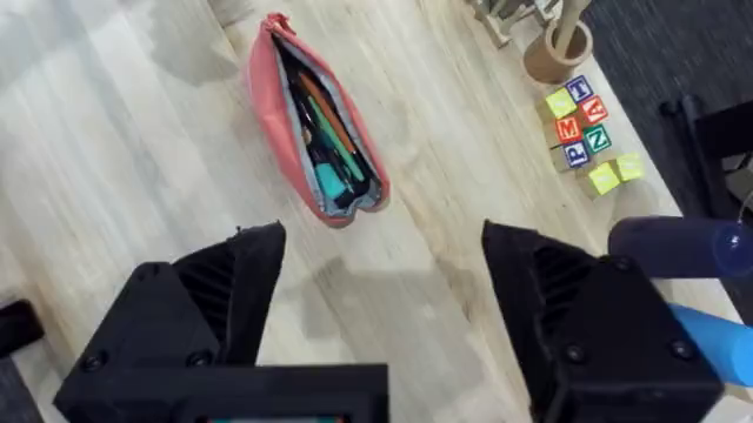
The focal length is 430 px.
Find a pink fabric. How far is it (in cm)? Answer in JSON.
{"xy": [265, 84], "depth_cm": 43.1}
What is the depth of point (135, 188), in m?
0.484
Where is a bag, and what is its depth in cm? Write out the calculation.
Location: (304, 107)
Endpoints: (261, 24), (354, 211)
Size in pixels = sqrt((354 - 261)^2 + (211 - 24)^2) = 209 px
Physical size: about 21.2 cm
Depth = focal length * physical size / size in pixels = 430 * 21.2 / 209 = 43.6 cm
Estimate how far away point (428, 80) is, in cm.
53.2
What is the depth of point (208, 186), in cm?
49.3
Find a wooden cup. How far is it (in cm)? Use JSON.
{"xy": [550, 68], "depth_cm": 51.2}
